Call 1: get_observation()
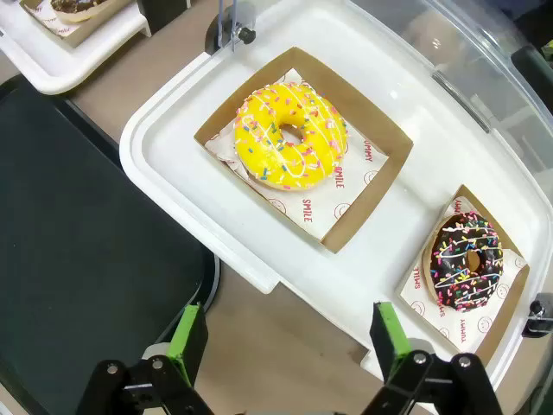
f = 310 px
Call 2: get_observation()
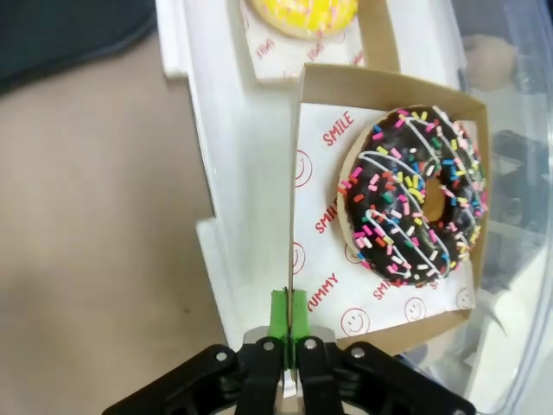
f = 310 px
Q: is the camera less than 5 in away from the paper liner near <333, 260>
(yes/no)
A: No.
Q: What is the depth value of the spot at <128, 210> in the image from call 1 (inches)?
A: 10.3 in.
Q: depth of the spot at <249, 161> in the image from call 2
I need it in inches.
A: 8.6 in.
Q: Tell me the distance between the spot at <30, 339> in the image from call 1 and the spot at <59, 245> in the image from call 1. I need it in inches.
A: 4.4 in.
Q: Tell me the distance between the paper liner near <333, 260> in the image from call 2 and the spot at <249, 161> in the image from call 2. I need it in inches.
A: 3.7 in.
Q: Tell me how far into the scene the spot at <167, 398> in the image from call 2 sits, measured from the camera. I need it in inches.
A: 3.0 in.
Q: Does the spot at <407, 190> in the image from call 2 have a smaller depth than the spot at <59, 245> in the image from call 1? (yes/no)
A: Yes.
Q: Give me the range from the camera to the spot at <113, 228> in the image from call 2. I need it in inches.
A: 8.4 in.
